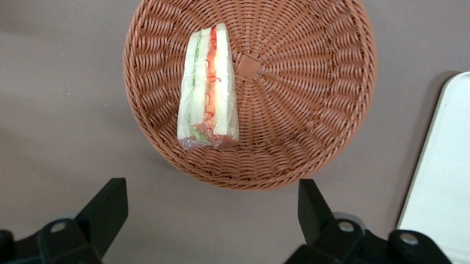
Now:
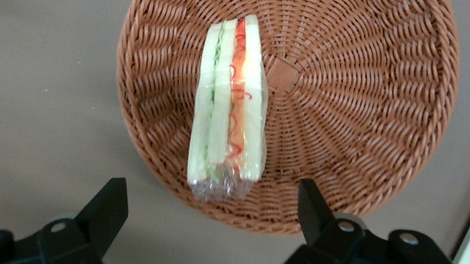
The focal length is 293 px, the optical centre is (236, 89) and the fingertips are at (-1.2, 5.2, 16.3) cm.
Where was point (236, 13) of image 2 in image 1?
[210, 23]
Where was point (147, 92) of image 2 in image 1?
[147, 87]
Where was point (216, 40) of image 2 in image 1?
[195, 44]
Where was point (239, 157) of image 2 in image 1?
[212, 119]
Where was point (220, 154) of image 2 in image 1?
[199, 118]
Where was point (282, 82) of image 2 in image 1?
[249, 72]
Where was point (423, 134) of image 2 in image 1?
[355, 103]
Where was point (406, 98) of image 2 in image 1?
[345, 78]
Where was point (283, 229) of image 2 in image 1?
[258, 185]
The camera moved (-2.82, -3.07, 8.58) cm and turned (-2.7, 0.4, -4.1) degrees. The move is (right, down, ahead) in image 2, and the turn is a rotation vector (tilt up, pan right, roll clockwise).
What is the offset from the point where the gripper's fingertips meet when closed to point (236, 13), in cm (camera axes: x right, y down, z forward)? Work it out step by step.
Same point in image 1: (210, 23)
Lens distortion: small
Without the rotation = (210, 23) rotated by (2.7, -0.4, 4.1) degrees = (213, 6)
Parallax in x = 213 − 236 = -23 px
Pixels from centre = 213 − 236 = -23 px
Depth = (focal length × move right − pixels from centre × move ahead) / parallax = (293 × (-2.82) − (-23) × 8.58) / (-23) = (-826.26 − (-197.34)) / (-23) = -628.92 / (-23) = 27.3 cm
Right of the camera = (x − centre x) × depth / focal length = (236 − 236) × 27.3 / 293 = 0.0 cm
Down from the camera = (y − centre y) × depth / focal length = (13 − 89) × 27.3 / 293 = -7.1 cm
From the fingertips = (right, down, depth) − fingertips = (0.0, -7.1, 27.3) − (-1.2, 5.2, 16.3) = (1.2, -12.3, 11.0) cm
Would the fingertips close on that exact spot? no
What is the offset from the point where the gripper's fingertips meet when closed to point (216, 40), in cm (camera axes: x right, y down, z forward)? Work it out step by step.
Same point in image 1: (195, 44)
Lens distortion: small
Without the rotation = (195, 44) rotated by (2.7, -0.4, 4.1) degrees = (196, 27)
Parallax in x = 196 − 216 = -20 px
Pixels from centre = 196 − 236 = -40 px
Depth = (focal length × move right − pixels from centre × move ahead) / parallax = (293 × (-2.82) − (-40) × 8.58) / (-20) = (-826.26 − (-343.2)) / (-20) = -483.06 / (-20) = 24.2 cm
Right of the camera = (x − centre x) × depth / focal length = (216 − 236) × 24.2 / 293 = -1.7 cm
Down from the camera = (y − centre y) × depth / focal length = (40 − 89) × 24.2 / 293 = -4.0 cm
From the fingertips = (right, down, depth) − fingertips = (-1.7, -4.0, 24.2) − (-1.2, 5.2, 16.3) = (-0.5, -9.2, 7.9) cm
Would the fingertips close on that exact spot? no
